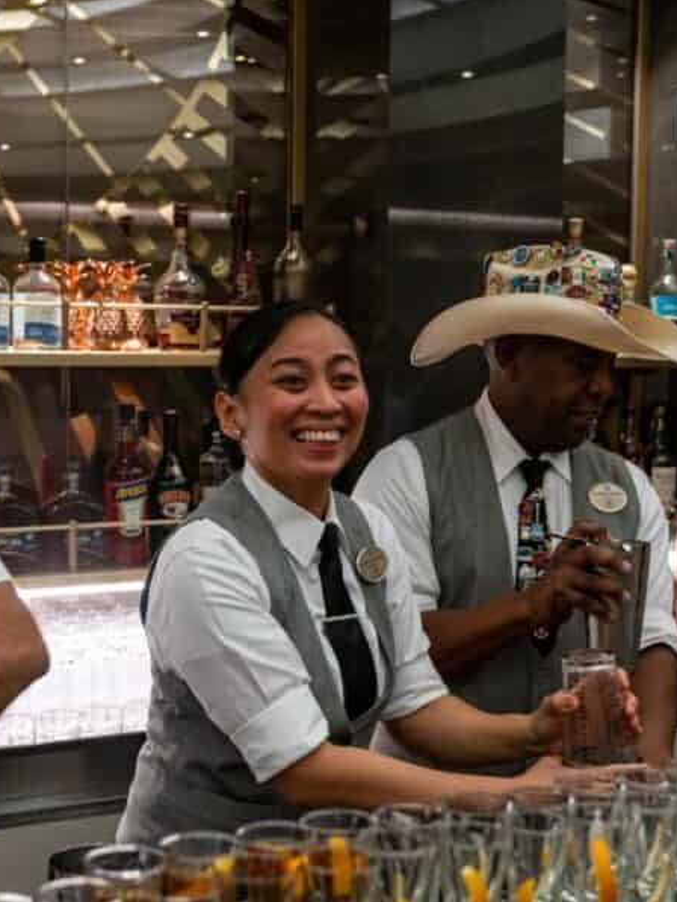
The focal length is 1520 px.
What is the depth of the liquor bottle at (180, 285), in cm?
407.0
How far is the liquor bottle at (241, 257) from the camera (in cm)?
418.4
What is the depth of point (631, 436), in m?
4.770
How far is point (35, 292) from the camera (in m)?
3.699
